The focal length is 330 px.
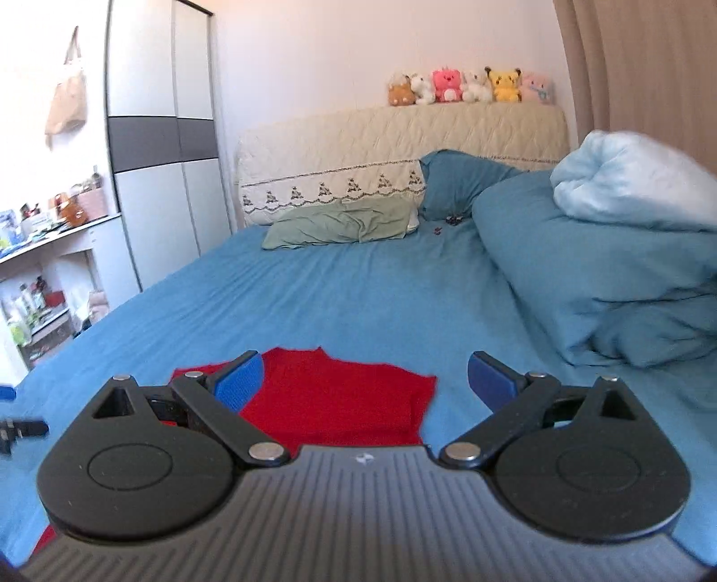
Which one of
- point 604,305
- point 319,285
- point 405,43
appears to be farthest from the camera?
point 405,43

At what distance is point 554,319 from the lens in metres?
0.466

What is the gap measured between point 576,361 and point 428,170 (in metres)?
1.255

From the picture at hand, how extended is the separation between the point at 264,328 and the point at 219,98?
1664 millimetres

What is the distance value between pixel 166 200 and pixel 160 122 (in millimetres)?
416

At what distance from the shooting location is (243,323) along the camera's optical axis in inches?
32.00

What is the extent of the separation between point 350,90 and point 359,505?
6.130ft

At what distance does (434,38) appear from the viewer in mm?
1406

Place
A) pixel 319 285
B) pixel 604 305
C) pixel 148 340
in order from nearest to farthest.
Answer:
pixel 604 305 < pixel 148 340 < pixel 319 285

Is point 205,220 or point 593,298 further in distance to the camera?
point 205,220

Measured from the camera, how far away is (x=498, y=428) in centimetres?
6.6

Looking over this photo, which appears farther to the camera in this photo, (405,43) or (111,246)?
(405,43)

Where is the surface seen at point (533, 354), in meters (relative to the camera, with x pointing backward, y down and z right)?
(-0.526, 0.111, 0.290)

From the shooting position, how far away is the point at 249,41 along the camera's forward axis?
153.6 centimetres

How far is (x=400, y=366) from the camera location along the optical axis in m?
0.578

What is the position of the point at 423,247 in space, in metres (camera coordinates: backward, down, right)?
(-1.302, -0.173, 0.222)

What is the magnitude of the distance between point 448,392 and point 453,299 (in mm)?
358

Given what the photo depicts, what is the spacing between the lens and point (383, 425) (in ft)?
1.420

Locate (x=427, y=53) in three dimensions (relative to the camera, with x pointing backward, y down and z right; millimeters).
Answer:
(-1437, -1269, 324)

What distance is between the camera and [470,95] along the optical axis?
1461 mm

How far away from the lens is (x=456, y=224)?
1.406 m

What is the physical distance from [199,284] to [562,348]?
3.816ft

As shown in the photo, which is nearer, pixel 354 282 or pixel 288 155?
pixel 354 282
